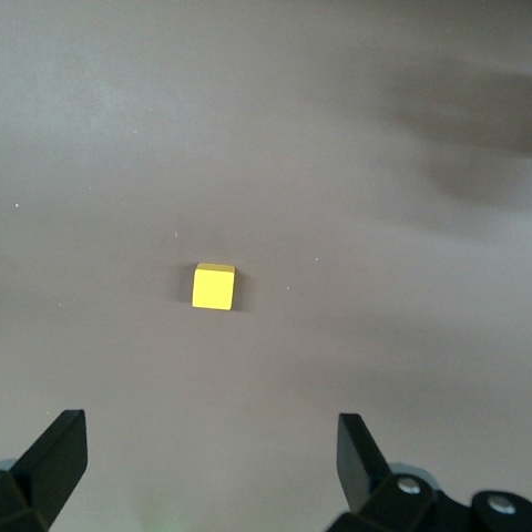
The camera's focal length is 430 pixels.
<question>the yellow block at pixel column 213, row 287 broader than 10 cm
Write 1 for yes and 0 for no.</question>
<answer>0</answer>
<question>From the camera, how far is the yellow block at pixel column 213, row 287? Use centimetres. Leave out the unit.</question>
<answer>55.1</answer>
